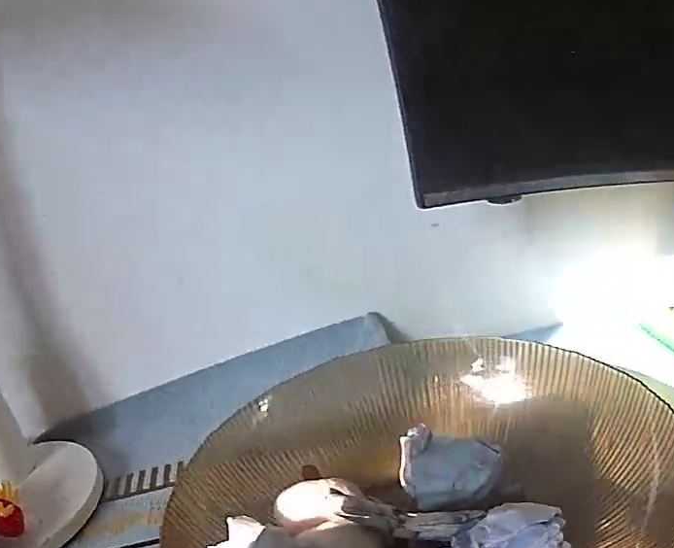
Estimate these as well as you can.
### What's the distance between the amber bowl at (x=623, y=418) and the surface at (x=312, y=26), in cm? Roughly is fine. Answer in JSON.
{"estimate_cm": 35}

### Kindly provide the distance between the surface at (x=31, y=52) and the surface at (x=330, y=33). [cm] Roughly is fine. Answer in JSON.
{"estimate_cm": 23}

### distance camera the amber bowl at (x=623, y=418)
[cm] Roughly is fine. Answer in JSON.
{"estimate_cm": 31}

